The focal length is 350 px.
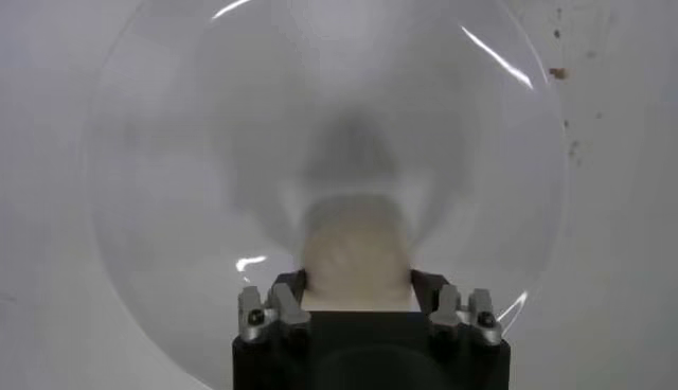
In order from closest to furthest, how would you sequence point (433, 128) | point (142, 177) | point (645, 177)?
point (142, 177) < point (433, 128) < point (645, 177)

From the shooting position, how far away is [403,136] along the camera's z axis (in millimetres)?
250

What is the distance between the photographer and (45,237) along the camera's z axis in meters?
0.235

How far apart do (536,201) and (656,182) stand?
109 millimetres

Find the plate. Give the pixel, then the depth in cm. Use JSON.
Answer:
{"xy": [192, 160], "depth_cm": 23.3}

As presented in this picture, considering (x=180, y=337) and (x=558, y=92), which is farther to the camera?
(x=558, y=92)

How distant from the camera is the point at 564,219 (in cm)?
26.6

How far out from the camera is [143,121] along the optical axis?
0.220m

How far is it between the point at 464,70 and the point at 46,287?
0.327m

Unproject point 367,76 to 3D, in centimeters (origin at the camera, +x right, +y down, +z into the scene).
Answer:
(1.7, -8.4, 24.3)

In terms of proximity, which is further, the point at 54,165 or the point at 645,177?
the point at 645,177

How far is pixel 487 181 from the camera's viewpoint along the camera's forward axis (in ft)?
0.839

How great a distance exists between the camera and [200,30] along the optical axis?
0.220m

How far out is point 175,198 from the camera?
0.233m

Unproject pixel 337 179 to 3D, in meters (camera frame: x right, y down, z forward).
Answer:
(-0.004, -0.012, 0.248)

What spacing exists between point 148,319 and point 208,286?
0.040 meters

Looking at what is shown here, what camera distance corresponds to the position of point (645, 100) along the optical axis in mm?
269

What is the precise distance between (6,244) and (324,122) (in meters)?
0.231
